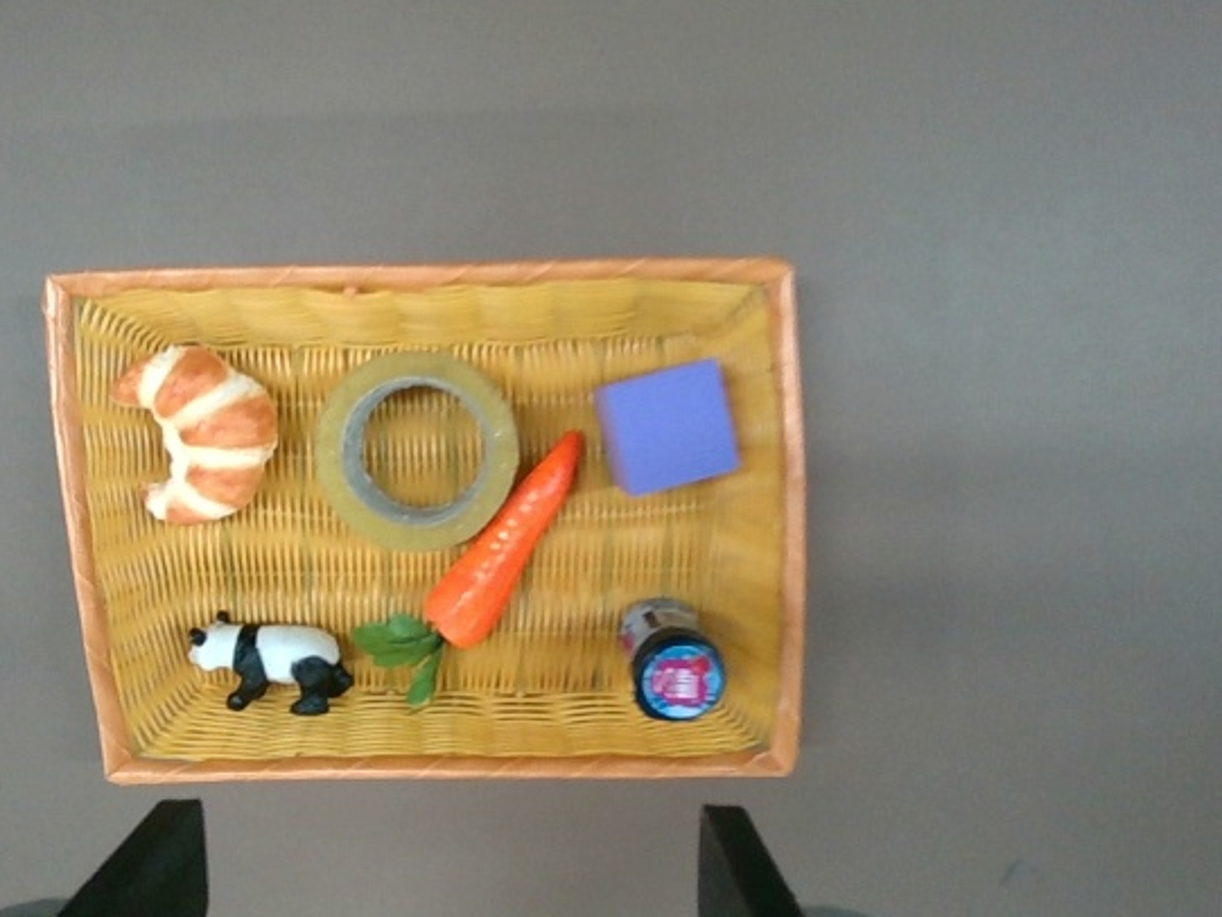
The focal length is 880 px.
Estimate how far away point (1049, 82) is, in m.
0.50
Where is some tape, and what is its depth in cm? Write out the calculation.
Pixel: (396, 525)
Edge pixels: (317, 451), (516, 451)
Size in pixels = 516 − 317 = 199 px
True size ≈ 10.8 cm
Depth = focal length × true size ÷ size in pixels = 880 × 10.8 ÷ 199 = 47.8 cm
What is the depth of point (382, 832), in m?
0.57
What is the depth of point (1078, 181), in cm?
50.4
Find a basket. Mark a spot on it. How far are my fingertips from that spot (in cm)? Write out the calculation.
Where the fingertips would meet: at (451, 860), depth ≈ 16.4 cm
Basket: at (536, 701), depth ≈ 54.0 cm
Ahead = object depth − fingertip depth = 54.0 − 16.4 = 37.6 cm
Right of the fingertips ≈ 2.9 cm
Down from the fingertips ≈ 4.4 cm
Straight-line distance = √(ahead² + right² + down²) = √(37.6² + 2.9² + 4.4²) = 38.0 cm
